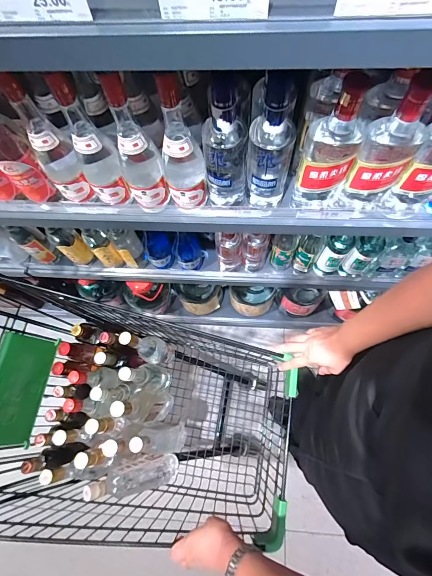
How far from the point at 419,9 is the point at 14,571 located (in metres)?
1.737

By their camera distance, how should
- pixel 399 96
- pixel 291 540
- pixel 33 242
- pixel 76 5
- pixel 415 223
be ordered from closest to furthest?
pixel 76 5
pixel 399 96
pixel 415 223
pixel 33 242
pixel 291 540

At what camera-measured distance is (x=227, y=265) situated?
3.035 ft

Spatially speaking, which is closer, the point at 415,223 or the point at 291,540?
the point at 415,223

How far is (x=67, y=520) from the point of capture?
0.626m

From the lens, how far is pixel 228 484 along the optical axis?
843 millimetres

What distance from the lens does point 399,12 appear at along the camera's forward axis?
0.953ft

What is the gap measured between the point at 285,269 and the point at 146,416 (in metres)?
0.554

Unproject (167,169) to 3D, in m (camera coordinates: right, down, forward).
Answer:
(-0.087, -0.213, 0.572)

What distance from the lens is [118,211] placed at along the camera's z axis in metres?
0.644

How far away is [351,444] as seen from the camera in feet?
1.443

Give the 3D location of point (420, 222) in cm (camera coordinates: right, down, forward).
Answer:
(38.5, -12.4, 60.2)

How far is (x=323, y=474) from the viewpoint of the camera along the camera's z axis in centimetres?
50.9

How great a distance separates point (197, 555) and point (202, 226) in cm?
56.9

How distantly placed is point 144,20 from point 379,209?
0.483 m

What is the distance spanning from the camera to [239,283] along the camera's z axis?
96.8 centimetres

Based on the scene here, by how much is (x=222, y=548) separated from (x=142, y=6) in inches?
27.83

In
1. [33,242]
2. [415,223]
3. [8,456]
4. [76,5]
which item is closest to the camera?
[76,5]

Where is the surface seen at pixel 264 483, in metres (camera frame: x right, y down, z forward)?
(0.109, 0.444, 0.724)

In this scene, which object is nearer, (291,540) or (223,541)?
(223,541)

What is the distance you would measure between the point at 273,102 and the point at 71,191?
39.2 centimetres

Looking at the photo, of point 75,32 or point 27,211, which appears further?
point 27,211

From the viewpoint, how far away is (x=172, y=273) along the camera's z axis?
96.5 centimetres
